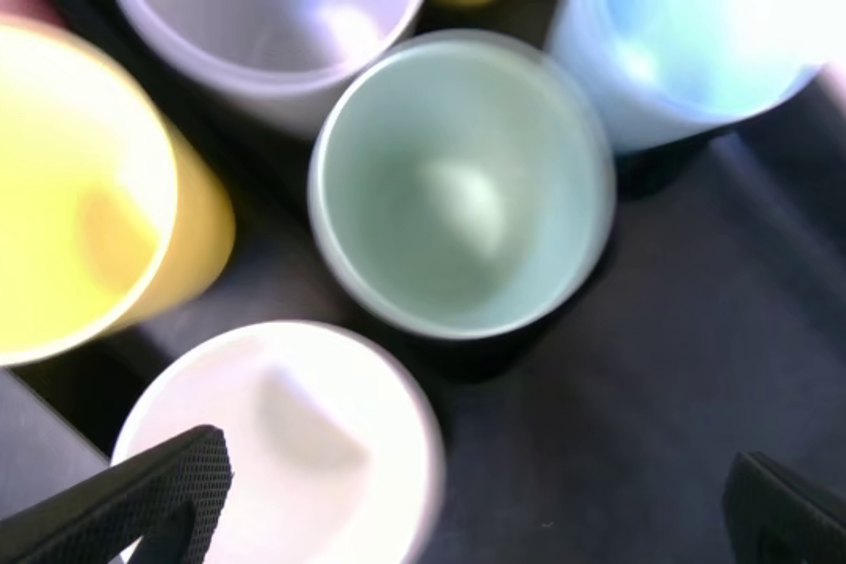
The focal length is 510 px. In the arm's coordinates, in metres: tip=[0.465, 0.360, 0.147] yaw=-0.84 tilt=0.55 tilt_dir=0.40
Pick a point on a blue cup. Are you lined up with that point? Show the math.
Blue cup: pixel (682, 63)
Spot straight below the gripper: (421, 373)
Offset right in the image ~ 0.071 m
Offset up in the image ~ 0.107 m
Image right, in the arm's axes = (cos(yaw), sin(yaw)) = (cos(-0.84), sin(-0.84)) = (0.667, -0.745)
Image up, in the arm's axes = (-sin(yaw), cos(yaw)) = (0.745, 0.667)
Move = offset right * image right + offset up * image up = 0.071 * (0.667, -0.745) + 0.107 * (0.745, 0.667) = (0.127, 0.018) m
New position = tip + move = (0.465, 0.360) + (0.127, 0.018) = (0.592, 0.378) m
Distance to move = sqrt(0.127**2 + 0.018**2) = 0.128 m
Lined up (within 0.02 m)? 0.128 >= 0.02, so no
